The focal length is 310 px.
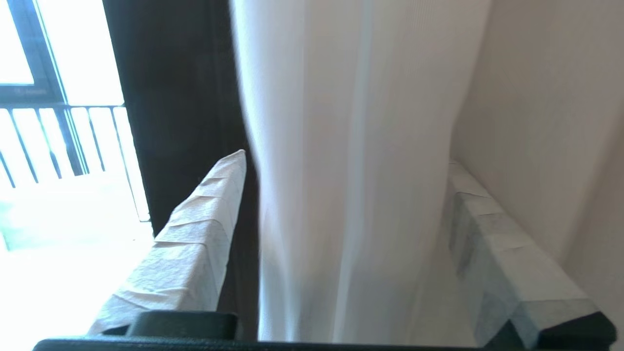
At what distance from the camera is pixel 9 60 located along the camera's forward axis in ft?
5.117

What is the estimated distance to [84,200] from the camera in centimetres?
154.7

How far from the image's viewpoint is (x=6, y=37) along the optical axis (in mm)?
1517

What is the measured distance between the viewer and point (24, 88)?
1.596m
